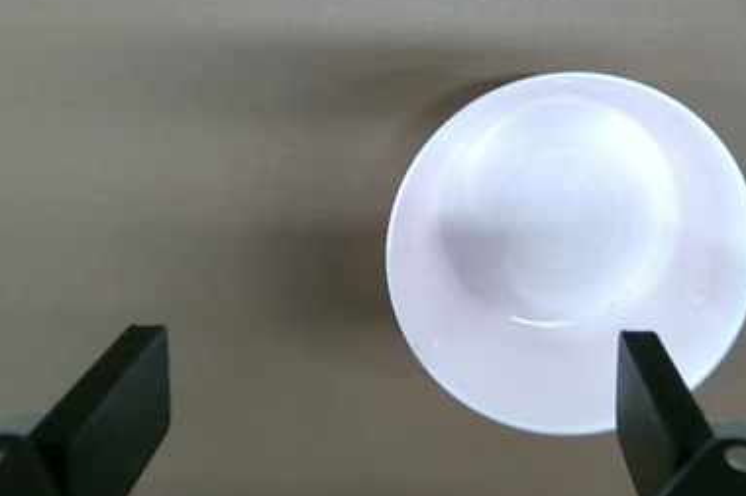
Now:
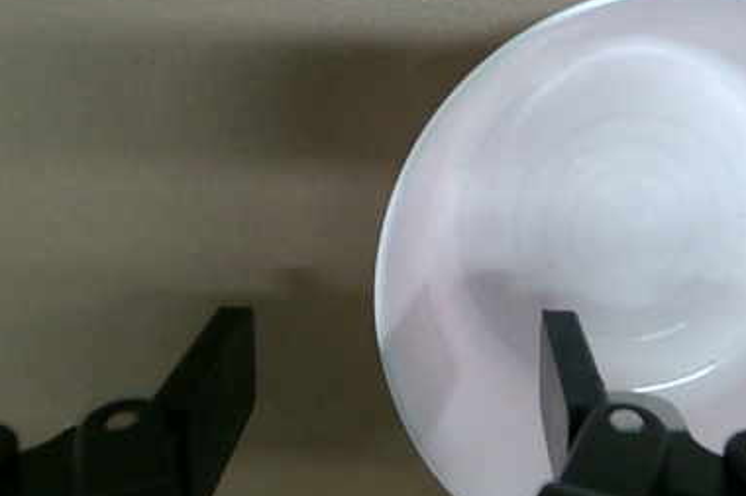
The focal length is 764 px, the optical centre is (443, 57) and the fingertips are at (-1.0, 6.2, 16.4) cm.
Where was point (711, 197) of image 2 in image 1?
[608, 196]
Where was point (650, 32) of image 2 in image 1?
[564, 89]
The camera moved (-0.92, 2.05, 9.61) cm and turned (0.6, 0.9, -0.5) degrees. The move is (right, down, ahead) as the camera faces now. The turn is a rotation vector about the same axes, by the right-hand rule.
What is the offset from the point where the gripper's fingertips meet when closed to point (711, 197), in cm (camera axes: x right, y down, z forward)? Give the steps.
Same point in image 1: (608, 196)
Lens distortion: small
Corrected for the turn = (608, 196) rotated by (-0.6, -0.9, 0.5) degrees = (595, 205)
Parallax in x = 595 - 711 = -116 px
Pixels from centre = 595 - 443 = 152 px
Depth = (focal length * move right - pixels from centre * move ahead) / parallax = (764 * (-0.92) - 152 * 9.61) / (-116) = (-702.88 - 1460.72) / (-116) = -2163.6 / (-116) = 18.7 cm
Right of the camera = (x - centre x) * depth / focal length = (711 - 443) * 18.7 / 764 = 6.6 cm
Down from the camera = (y - centre y) * depth / focal length = (197 - 57) * 18.7 / 764 = 3.4 cm
Offset = (right, down, depth) - fingertips = (6.6, 3.4, 18.7) - (-1.0, 6.2, 16.4) = (7.6, -2.8, 2.3) cm
Between the fingers? no
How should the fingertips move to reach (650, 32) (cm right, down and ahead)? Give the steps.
Same point in image 1: (564, 89)
Lens distortion: small
Corrected for the turn = (564, 89) rotated by (-0.6, -0.9, 0.5) degrees = (551, 98)
Parallax in x = 551 - 650 = -99 px
Pixels from centre = 551 - 443 = 108 px
Depth = (focal length * move right - pixels from centre * move ahead) / parallax = (764 * (-0.92) - 108 * 9.61) / (-99) = (-702.88 - 1037.88) / (-99) = -1740.76 / (-99) = 17.6 cm
Right of the camera = (x - centre x) * depth / focal length = (650 - 443) * 17.6 / 764 = 4.8 cm
Down from the camera = (y - centre y) * depth / focal length = (32 - 57) * 17.6 / 764 = -0.6 cm
Offset = (right, down, depth) - fingertips = (4.8, -0.6, 17.6) - (-1.0, 6.2, 16.4) = (5.8, -6.8, 1.2) cm
Between the fingers? no
